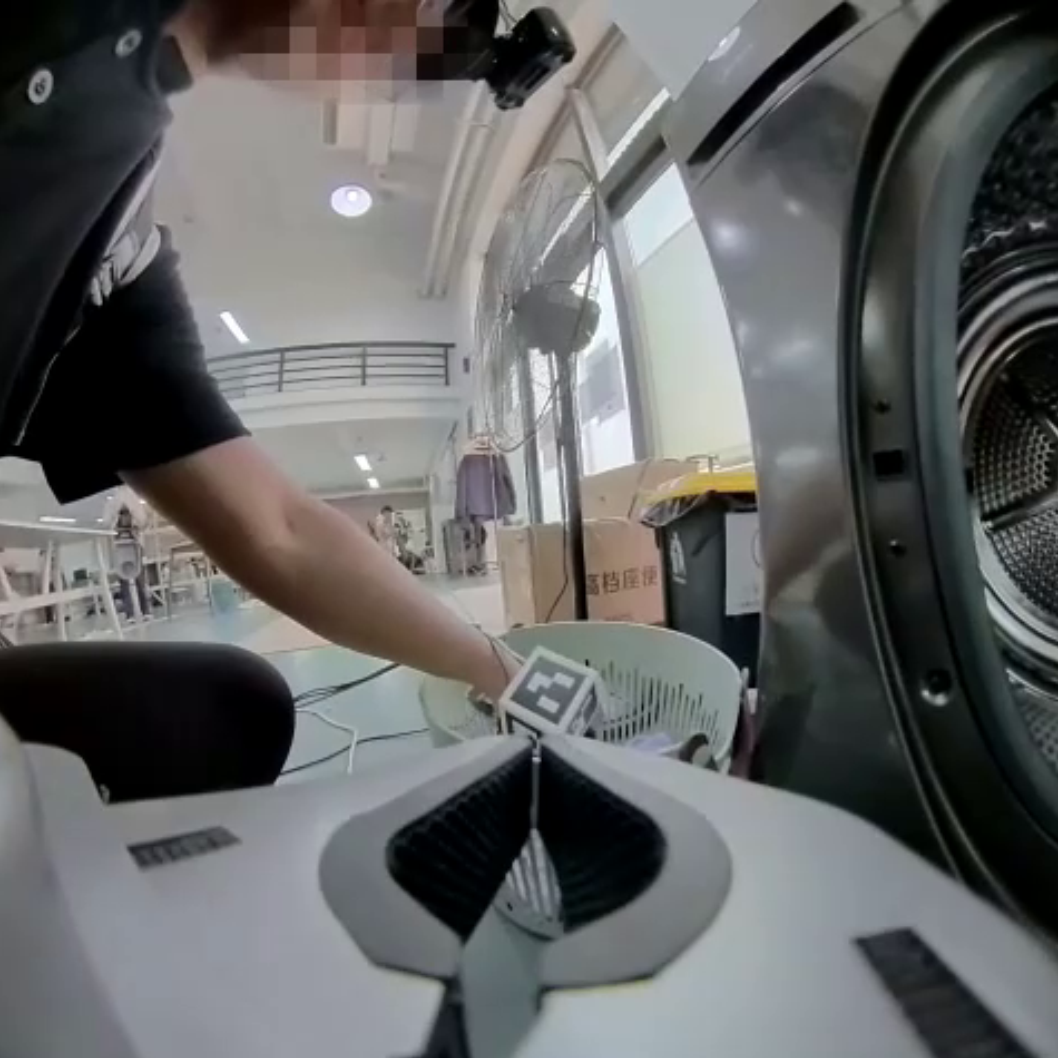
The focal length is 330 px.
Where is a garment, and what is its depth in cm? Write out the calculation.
Pixel: (486, 493)
Endpoints: (485, 455), (485, 517)
Size in pixels = 517 − 455 = 62 px
True size ≈ 64.4 cm
Distance = focal length × true size ÷ size in pixels = 330 × 64.4 ÷ 62 = 342.8 cm
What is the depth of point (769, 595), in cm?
20.5
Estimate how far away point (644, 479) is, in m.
1.146
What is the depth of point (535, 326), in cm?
76.6
